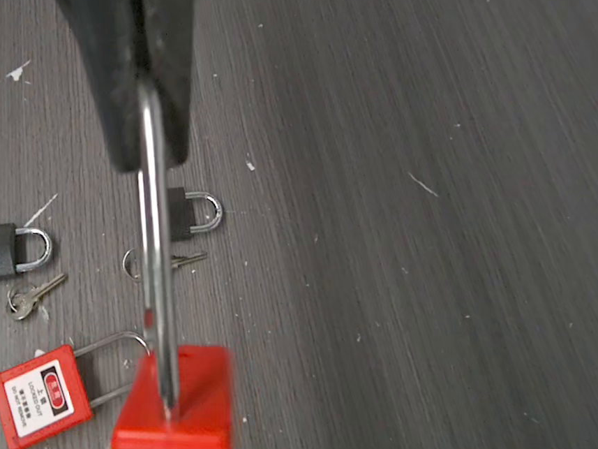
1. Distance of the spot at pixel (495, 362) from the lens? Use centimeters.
around 33.4 cm
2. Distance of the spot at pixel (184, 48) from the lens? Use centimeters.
around 8.3 cm
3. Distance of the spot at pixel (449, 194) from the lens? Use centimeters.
around 36.9 cm
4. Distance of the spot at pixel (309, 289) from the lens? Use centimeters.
around 31.0 cm
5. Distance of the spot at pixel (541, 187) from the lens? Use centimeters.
around 39.4 cm
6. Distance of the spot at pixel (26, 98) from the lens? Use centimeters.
around 29.0 cm
